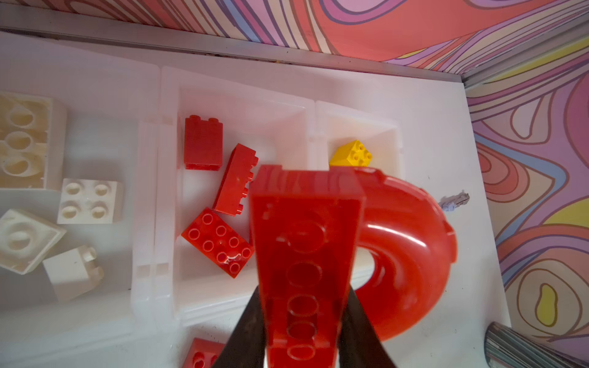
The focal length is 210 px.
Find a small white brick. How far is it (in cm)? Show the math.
Position in the image: (90, 203)
Endpoints: (89, 223), (91, 180)
Span in the image = sqrt((91 - 89)^2 + (223 - 180)^2) = 43 px
Actual span ≈ 3.1 cm
Distance = focal length * actual span / span in the image = 210 * 3.1 / 43 = 15.1 cm
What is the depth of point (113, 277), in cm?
17.4
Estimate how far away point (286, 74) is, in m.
0.277
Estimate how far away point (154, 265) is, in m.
0.126
